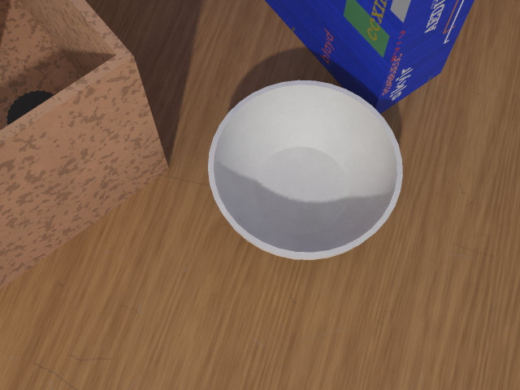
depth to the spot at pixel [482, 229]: 38.5 centimeters
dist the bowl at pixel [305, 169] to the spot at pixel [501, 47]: 15.7 centimeters
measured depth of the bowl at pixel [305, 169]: 39.5 centimeters
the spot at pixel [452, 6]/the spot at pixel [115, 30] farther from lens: the spot at pixel [115, 30]
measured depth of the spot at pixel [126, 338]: 36.2 centimeters
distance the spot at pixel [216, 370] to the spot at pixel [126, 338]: 5.2 centimeters
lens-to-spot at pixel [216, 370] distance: 35.6 centimeters
